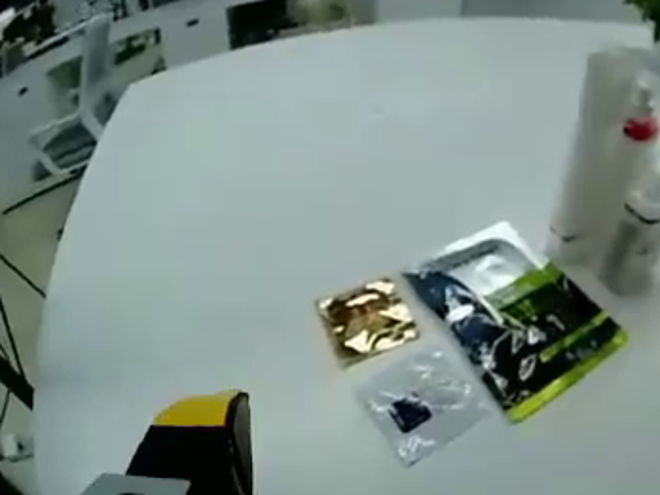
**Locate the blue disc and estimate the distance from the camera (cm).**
I don't see the blue disc anywhere in the frame.

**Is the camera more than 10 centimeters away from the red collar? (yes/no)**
yes

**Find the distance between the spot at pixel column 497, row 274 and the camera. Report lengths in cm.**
I'd say 30.4 centimeters.

